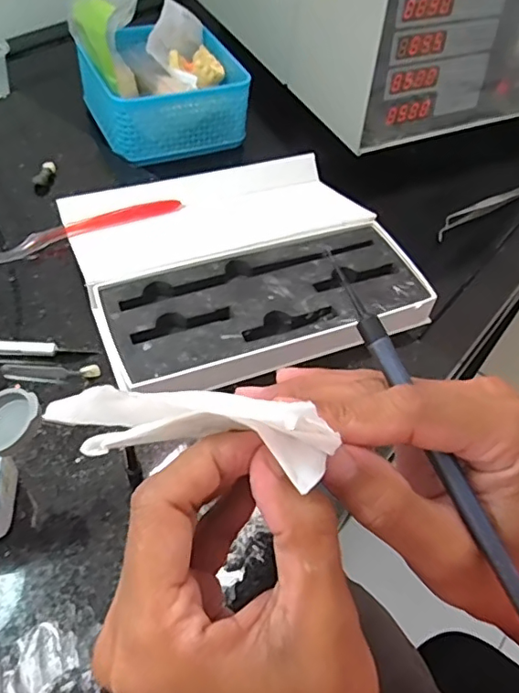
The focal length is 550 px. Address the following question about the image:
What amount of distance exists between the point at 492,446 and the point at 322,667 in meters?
0.086

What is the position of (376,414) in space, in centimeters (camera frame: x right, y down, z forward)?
(3.7, 2.1, 17.5)

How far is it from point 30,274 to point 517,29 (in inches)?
18.81

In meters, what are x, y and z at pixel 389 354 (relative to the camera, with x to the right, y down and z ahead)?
(0.047, 0.003, 0.202)

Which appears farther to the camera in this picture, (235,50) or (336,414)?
(235,50)

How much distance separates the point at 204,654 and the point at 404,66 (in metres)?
0.475

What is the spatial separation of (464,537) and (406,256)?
9.82 inches

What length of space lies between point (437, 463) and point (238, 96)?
416mm

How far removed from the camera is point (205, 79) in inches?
20.19

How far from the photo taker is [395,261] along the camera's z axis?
394mm

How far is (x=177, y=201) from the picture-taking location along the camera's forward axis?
0.436m

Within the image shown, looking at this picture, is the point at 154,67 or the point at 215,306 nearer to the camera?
the point at 215,306

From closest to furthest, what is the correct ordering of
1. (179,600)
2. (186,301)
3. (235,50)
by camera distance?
(179,600), (186,301), (235,50)

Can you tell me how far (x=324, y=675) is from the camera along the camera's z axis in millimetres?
159

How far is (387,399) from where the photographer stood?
0.584 feet

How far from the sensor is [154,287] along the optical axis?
361mm

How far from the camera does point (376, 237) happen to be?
41.0 centimetres

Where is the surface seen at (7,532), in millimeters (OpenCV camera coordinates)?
(-125, 92, 275)

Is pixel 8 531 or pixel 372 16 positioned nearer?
pixel 8 531

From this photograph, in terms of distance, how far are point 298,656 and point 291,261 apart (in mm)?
271

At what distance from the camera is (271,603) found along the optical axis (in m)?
0.168

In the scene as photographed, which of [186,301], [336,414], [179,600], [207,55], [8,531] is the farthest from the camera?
[207,55]

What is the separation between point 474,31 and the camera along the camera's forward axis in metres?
0.483
